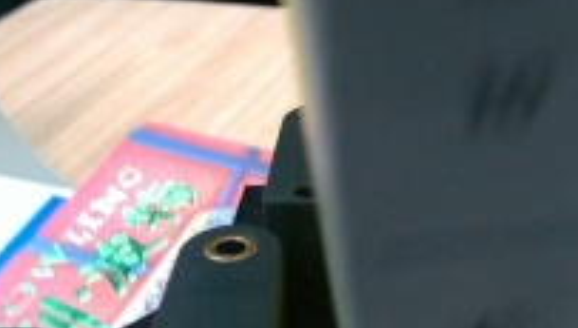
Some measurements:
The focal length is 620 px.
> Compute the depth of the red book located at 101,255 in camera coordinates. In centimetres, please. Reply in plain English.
Roughly 22.9 cm from the viewpoint.
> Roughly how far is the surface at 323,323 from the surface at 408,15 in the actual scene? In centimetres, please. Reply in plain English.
Looks like 5.7 cm.
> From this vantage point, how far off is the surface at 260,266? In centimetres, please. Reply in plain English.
Roughly 7.3 cm.
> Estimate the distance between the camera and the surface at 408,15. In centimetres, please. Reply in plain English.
I'd estimate 4.3 cm.
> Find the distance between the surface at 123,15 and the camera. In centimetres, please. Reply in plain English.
Close to 54.7 cm.
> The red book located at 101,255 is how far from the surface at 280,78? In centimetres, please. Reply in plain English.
I'd say 21.8 cm.
